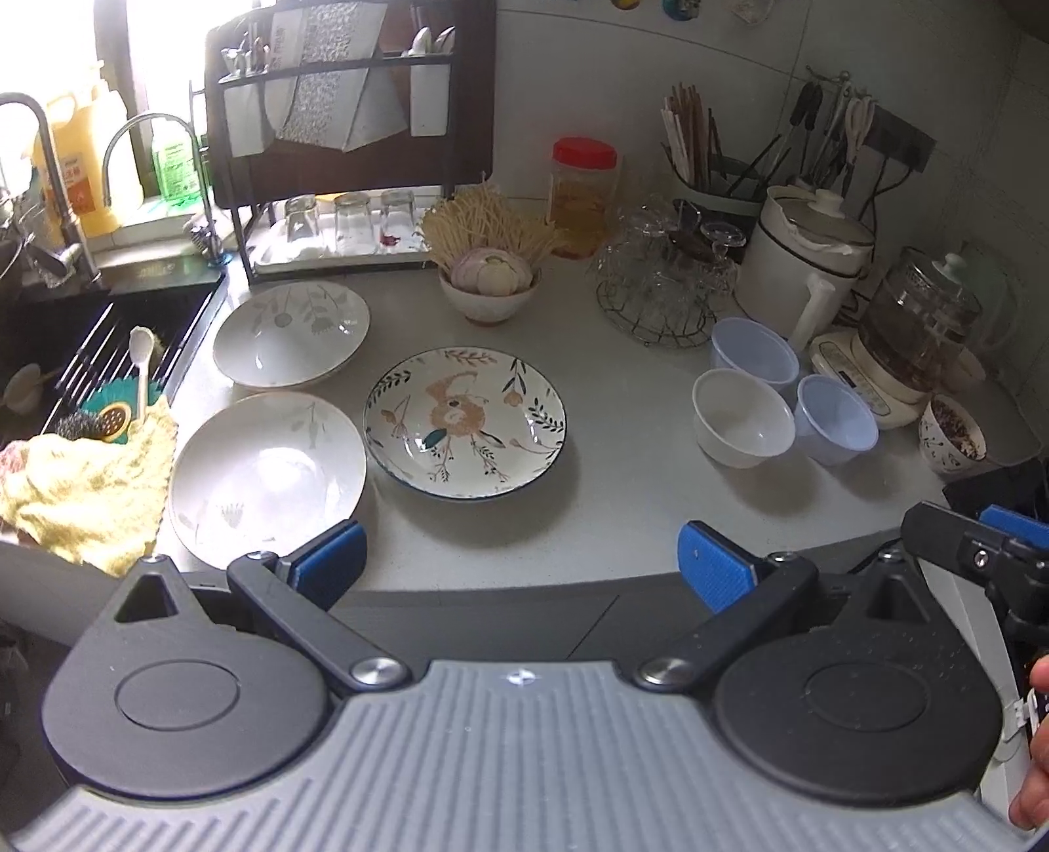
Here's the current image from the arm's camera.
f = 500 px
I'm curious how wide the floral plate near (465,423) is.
About 188 mm, judging by the image.
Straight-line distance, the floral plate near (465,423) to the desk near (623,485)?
Approximately 160 mm.
